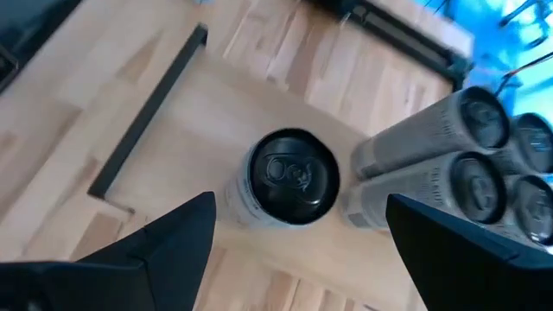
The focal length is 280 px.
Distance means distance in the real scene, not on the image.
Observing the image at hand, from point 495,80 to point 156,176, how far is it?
2628mm

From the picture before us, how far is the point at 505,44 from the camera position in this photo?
2.30m

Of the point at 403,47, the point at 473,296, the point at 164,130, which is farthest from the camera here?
the point at 403,47

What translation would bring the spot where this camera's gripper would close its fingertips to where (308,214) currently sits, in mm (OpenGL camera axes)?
(4, -13, -40)

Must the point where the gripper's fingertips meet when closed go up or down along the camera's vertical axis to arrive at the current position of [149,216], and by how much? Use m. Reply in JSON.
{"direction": "down", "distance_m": 0.041}

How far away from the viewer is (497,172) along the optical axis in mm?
209

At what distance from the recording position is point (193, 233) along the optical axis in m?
0.08

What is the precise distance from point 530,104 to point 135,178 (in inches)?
112.64

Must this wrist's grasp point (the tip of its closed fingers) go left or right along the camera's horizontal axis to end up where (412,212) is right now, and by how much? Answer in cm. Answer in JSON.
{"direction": "right", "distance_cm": 3.1}

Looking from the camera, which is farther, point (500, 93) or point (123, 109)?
point (500, 93)

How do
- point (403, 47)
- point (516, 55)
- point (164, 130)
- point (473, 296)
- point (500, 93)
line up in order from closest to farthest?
point (473, 296), point (164, 130), point (403, 47), point (500, 93), point (516, 55)

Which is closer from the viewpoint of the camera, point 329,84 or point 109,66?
point 109,66

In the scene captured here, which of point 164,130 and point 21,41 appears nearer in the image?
point 164,130

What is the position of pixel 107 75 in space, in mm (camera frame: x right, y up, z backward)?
(-269, 123, -427)

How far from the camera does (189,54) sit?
0.29 meters

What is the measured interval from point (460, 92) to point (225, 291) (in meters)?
0.38

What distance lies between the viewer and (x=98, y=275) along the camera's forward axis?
46mm

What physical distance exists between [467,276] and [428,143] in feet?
0.64

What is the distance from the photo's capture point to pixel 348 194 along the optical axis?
31.4 cm

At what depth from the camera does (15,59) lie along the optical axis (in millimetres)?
383

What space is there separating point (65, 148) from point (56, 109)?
6.0 cm

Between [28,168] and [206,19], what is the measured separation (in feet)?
1.18

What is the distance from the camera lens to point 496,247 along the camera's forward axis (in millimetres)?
65

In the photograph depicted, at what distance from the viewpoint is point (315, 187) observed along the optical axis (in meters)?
0.15

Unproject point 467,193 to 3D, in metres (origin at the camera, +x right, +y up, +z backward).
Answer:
(0.128, -0.027, -0.192)

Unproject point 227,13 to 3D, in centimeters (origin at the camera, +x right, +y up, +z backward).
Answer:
(-10.3, 26.9, -52.7)

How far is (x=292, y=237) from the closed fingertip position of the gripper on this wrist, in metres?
0.21
